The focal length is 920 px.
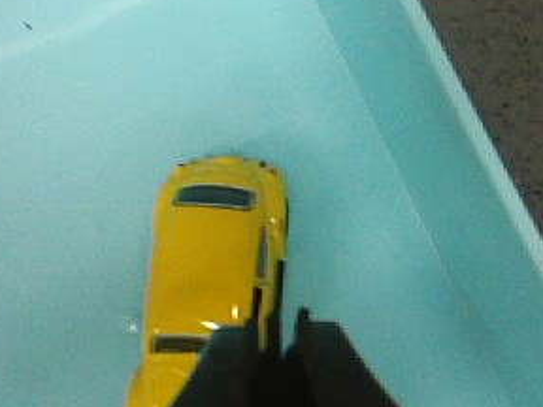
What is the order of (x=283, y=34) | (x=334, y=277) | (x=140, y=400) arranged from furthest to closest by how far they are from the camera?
(x=283, y=34) > (x=334, y=277) > (x=140, y=400)

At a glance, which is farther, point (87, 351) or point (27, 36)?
point (27, 36)

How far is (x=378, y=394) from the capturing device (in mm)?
101

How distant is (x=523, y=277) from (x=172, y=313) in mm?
113

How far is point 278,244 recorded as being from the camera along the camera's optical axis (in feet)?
1.058

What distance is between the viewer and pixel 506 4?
1.157ft

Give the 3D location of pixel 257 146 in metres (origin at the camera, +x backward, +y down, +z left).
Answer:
(-0.348, -0.022, 0.005)

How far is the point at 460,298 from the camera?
1.073ft

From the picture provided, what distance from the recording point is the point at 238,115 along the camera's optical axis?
13.82 inches

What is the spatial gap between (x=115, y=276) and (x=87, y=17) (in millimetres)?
105

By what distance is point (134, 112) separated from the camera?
355mm

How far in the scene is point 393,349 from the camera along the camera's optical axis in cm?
32.7

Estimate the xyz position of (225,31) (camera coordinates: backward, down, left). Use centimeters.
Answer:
(-35.9, -6.7, 1.8)

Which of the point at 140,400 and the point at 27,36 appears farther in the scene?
the point at 27,36

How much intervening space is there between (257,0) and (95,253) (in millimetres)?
116

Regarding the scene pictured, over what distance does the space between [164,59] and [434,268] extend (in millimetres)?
131

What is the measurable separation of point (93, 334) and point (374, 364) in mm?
102

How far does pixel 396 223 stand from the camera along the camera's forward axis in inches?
13.23

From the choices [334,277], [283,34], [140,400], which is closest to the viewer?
[140,400]

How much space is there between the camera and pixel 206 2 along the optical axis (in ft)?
1.189

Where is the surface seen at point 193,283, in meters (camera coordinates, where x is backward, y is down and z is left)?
(-0.298, 0.026, 0.025)

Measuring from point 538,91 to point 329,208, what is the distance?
9.0 centimetres
